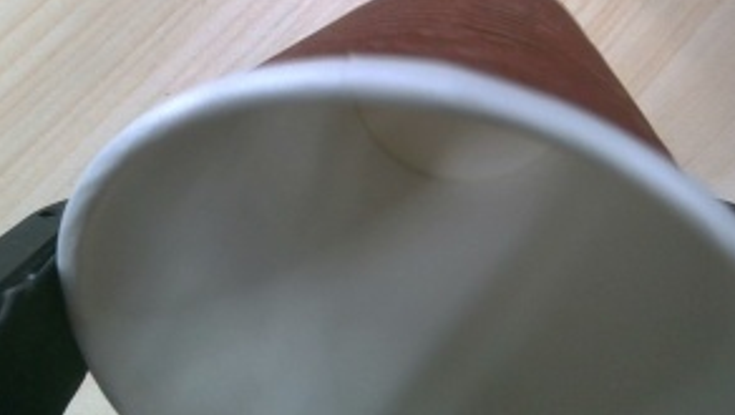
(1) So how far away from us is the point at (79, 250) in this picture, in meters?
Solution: The point at (79, 250) appears at a camera distance of 0.060 meters.
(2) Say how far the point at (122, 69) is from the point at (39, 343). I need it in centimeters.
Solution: Measured point to point, the point at (122, 69) and the point at (39, 343) are 14.6 centimeters apart.
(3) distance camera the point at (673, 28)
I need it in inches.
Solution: The camera sees the point at (673, 28) at a depth of 7.3 inches.
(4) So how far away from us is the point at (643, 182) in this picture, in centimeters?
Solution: The point at (643, 182) is at a depth of 3.8 centimeters.
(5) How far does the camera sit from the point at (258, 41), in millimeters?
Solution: The depth of the point at (258, 41) is 182 millimeters.
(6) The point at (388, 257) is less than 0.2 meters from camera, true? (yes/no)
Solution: Yes.
